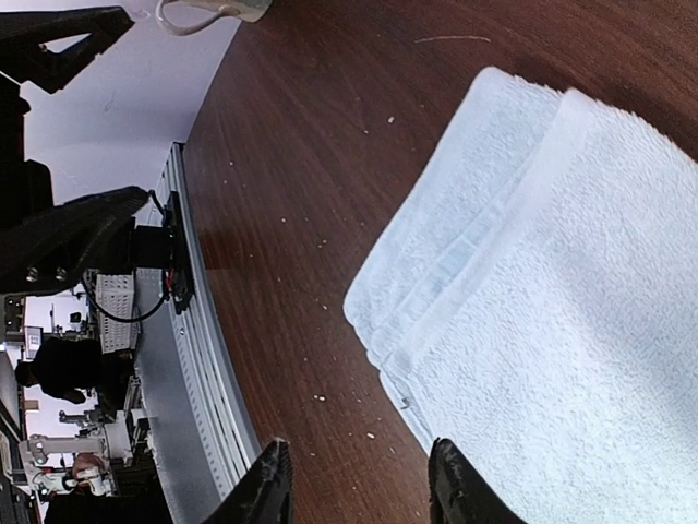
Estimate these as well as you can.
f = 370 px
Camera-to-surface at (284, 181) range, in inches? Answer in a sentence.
The z-distance from the camera to the surface at (284, 181) is 11.8 in.
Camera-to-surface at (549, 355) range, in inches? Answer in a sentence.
The z-distance from the camera to the surface at (549, 355) is 5.3 in.
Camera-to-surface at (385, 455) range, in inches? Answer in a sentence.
The z-distance from the camera to the surface at (385, 455) is 8.0 in.
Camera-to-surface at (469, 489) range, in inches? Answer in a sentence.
The z-distance from the camera to the surface at (469, 489) is 2.5 in.
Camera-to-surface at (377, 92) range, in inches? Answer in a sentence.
The z-distance from the camera to the surface at (377, 92) is 8.9 in.
